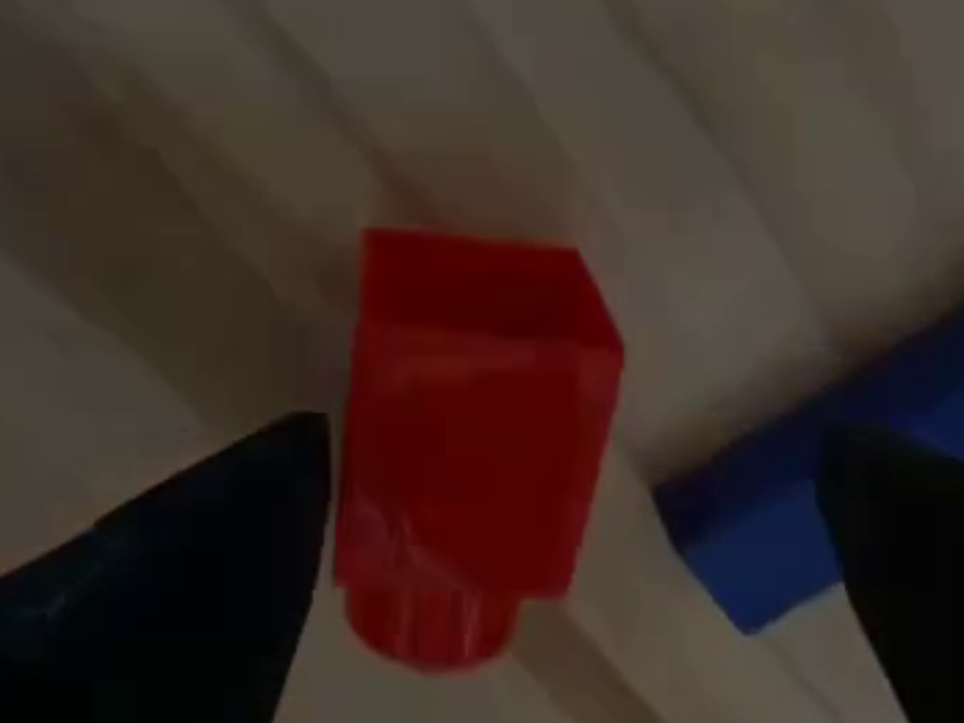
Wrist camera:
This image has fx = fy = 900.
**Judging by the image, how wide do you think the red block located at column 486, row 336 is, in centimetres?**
3.1cm

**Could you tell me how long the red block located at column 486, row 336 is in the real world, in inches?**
2.3in

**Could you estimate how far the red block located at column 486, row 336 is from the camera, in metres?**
0.103m

